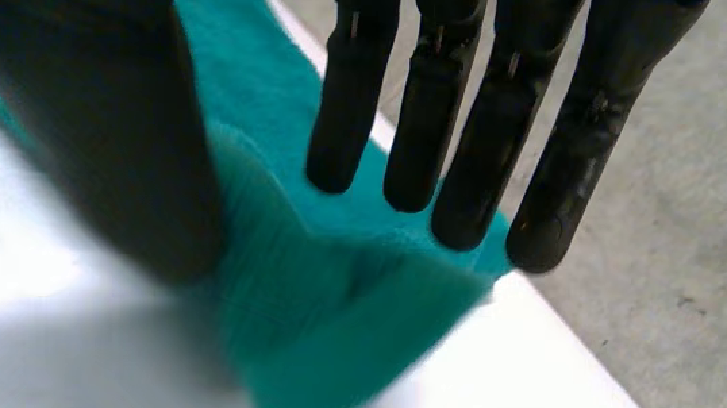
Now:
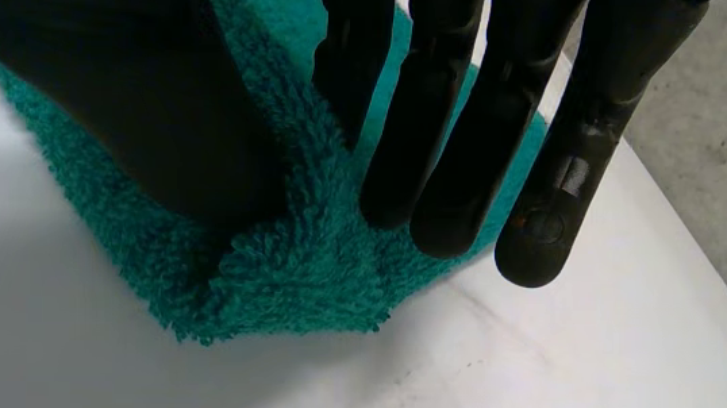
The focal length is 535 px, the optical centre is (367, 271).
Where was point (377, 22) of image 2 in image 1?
moved
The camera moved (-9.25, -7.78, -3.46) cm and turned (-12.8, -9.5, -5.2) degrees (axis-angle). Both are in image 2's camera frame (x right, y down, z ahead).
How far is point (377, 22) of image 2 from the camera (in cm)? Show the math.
Match in image 1: it moved, so can't triangulate
Estimated depth ≈ 13.8 cm
